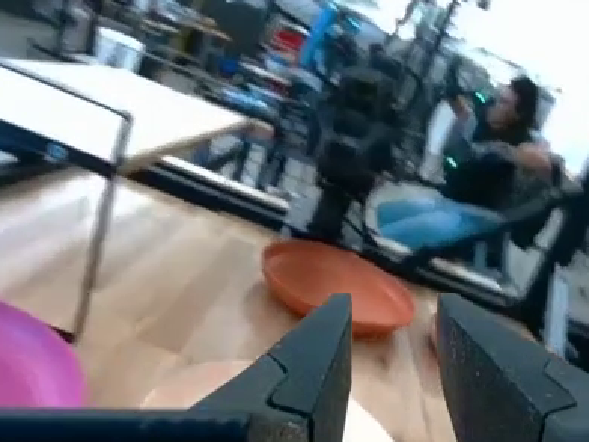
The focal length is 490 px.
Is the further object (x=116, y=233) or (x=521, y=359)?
(x=116, y=233)

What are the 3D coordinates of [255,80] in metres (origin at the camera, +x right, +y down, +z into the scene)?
(-0.170, -0.637, 2.272)

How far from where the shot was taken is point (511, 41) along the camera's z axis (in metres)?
4.267

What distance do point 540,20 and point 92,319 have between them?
478.1 centimetres

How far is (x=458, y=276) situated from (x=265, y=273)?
1.284ft

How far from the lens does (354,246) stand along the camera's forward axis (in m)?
0.760

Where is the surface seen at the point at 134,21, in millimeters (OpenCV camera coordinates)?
(-1599, -2021, 5212)

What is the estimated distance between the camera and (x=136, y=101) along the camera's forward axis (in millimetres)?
545

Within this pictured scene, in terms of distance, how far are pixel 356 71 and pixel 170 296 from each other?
346mm

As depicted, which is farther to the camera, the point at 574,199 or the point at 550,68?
the point at 550,68

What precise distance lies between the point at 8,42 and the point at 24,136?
18.088 feet

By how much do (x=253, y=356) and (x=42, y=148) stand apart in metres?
0.233

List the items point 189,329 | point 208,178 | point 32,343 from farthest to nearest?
point 208,178, point 189,329, point 32,343

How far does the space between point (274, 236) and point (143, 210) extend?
189mm

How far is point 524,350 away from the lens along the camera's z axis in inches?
2.83

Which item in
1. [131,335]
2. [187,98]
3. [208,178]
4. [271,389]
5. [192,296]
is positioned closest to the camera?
[271,389]

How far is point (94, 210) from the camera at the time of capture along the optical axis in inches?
24.35

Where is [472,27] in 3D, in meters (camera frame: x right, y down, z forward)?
(1.646, -1.788, 4.365)

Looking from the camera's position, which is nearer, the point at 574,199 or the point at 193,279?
the point at 193,279

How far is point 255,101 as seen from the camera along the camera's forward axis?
2.035 m

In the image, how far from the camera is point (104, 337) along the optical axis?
1.317 feet

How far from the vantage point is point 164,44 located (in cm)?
518.1

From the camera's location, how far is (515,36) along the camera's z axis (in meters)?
4.243
